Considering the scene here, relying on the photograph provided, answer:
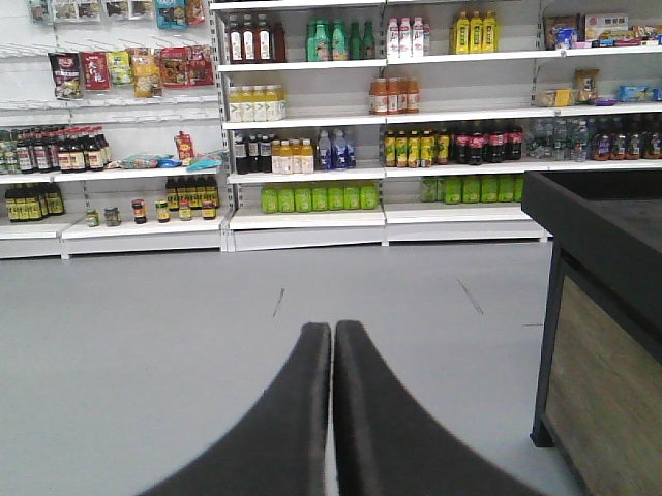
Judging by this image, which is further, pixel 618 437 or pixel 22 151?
pixel 22 151

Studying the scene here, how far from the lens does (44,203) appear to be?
309.7 centimetres

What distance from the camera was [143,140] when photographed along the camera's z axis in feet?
10.066

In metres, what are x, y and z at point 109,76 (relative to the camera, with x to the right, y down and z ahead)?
(-1.237, -0.880, 2.913)

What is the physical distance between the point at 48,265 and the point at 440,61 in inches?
92.45

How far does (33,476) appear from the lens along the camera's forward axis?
4.389 ft

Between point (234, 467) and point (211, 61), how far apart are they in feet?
10.082

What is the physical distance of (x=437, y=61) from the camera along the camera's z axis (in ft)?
8.631

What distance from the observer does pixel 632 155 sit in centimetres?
278.2

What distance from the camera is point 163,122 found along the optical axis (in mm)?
3032

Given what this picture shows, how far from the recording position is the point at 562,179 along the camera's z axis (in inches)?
47.75

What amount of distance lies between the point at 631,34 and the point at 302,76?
1768mm

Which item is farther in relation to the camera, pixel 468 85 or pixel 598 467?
pixel 468 85

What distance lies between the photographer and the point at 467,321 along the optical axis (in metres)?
2.024

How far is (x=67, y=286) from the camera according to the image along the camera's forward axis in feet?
8.227

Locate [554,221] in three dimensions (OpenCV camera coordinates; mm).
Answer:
(473, -22, 1076)

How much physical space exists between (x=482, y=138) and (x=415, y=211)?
21.20 inches

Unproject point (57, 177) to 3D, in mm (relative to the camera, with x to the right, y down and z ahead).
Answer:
(-1473, -301, 2809)

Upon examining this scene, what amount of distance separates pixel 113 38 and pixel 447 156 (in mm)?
1989

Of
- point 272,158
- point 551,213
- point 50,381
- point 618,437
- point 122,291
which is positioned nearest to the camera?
point 618,437

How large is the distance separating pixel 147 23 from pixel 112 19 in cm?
18.6

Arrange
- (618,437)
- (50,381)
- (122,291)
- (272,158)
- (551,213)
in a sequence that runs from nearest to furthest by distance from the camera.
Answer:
(618,437), (551,213), (50,381), (122,291), (272,158)

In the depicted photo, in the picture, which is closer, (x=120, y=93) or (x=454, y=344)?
(x=454, y=344)
